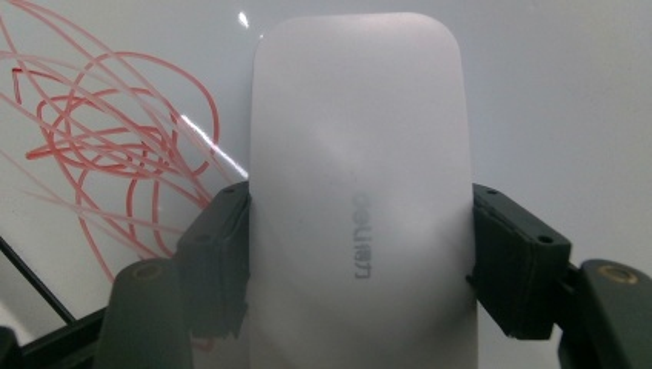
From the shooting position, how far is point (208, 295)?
0.068 meters

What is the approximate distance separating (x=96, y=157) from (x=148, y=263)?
83 millimetres

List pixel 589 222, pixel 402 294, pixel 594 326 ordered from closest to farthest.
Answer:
pixel 594 326, pixel 402 294, pixel 589 222

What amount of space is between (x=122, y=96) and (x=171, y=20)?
0.113 ft

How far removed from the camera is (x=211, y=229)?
0.233ft

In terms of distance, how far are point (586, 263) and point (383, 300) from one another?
1.66 inches

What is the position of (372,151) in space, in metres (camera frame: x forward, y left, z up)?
(0.087, -0.012, 0.008)

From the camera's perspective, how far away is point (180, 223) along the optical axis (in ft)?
0.395

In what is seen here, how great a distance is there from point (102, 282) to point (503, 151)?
153 millimetres

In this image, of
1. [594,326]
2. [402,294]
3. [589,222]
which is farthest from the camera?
[589,222]

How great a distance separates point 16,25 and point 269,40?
0.112 m

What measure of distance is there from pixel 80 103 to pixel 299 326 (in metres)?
0.117

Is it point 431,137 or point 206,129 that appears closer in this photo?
point 431,137

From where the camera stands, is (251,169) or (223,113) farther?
(223,113)

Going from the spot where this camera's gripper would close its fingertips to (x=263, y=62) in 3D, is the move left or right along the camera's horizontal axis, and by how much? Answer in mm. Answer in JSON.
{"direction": "left", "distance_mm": 26}

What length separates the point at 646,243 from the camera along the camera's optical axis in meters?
0.117

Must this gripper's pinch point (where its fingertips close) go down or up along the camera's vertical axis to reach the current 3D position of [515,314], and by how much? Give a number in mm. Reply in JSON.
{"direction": "down", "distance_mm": 21}

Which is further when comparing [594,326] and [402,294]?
[402,294]

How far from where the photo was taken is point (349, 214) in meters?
0.084

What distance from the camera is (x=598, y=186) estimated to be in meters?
0.120

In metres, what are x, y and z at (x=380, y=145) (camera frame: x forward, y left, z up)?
(0.087, -0.014, 0.010)

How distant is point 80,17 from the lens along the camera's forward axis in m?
0.129

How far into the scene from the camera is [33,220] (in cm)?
12.2

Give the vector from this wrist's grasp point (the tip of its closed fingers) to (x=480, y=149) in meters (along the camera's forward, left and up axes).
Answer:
(0.009, -0.048, 0.019)

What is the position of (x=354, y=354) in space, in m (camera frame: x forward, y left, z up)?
(0.081, -0.007, -0.042)

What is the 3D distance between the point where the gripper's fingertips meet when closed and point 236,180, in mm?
43

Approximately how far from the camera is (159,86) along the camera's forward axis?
0.125 metres
